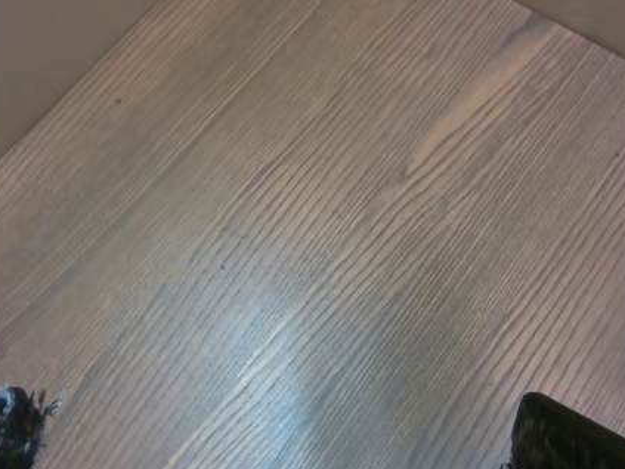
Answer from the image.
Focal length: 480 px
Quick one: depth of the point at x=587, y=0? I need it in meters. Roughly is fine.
About 0.52m.
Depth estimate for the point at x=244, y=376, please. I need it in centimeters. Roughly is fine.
About 46cm.
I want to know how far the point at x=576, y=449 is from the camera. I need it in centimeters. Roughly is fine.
About 8cm from the camera.
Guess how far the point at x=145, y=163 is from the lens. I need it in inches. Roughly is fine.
Somewhere near 21in.
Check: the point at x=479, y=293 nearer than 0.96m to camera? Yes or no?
Yes
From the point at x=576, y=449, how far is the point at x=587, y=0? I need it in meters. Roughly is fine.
roughly 0.58m
